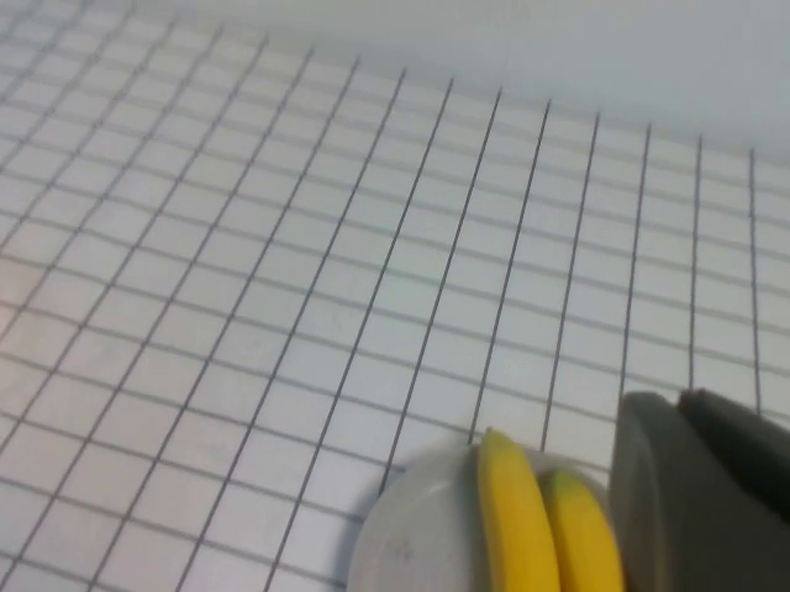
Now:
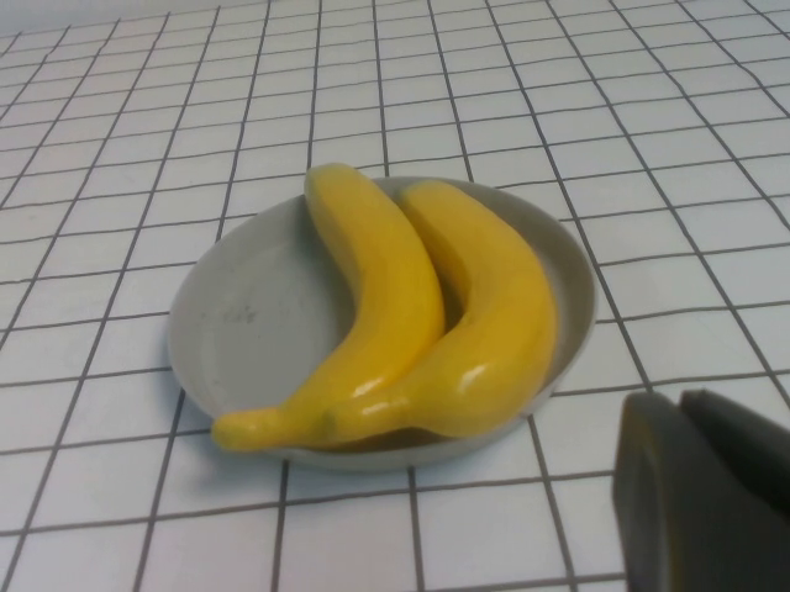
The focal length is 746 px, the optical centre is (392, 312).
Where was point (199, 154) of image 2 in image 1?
[398, 317]
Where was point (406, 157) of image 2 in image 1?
[567, 400]
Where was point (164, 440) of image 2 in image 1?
out of view
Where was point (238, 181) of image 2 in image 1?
[424, 370]
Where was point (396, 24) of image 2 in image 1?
[605, 194]
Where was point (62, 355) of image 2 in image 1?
[263, 529]
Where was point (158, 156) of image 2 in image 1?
[365, 300]
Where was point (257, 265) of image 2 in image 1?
[424, 495]
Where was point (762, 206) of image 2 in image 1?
out of view
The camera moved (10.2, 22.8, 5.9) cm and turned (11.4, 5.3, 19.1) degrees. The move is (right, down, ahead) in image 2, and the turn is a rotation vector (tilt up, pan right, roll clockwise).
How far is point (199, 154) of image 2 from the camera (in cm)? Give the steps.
In image 1: (398, 317)
Lens distortion: small
Corrected for the turn = (398, 317) rotated by (-11.4, -5.3, -19.1) degrees = (356, 475)
Parallax in y = 475 - 154 = 321 px
Pixels from centre = 475 - 312 = 163 px
Depth = (focal length * move down - pixels from centre * move ahead) / parallax = (746 * 22.8 - 163 * 5.9) / 321 = (17008.8 - 961.7) / 321 = 16047.1 / 321 = 50.0 cm
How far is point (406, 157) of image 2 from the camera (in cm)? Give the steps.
In image 1: (567, 400)
Lens distortion: small
Corrected for the turn = (567, 400) rotated by (-11.4, -5.3, -19.1) degrees = (546, 497)
Parallax in y = 497 - 157 = 340 px
Pixels from centre = 497 - 312 = 185 px
Depth = (focal length * move down - pixels from centre * move ahead) / parallax = (746 * 22.8 - 185 * 5.9) / 340 = (17008.8 - 1091.5) / 340 = 15917.3 / 340 = 46.8 cm
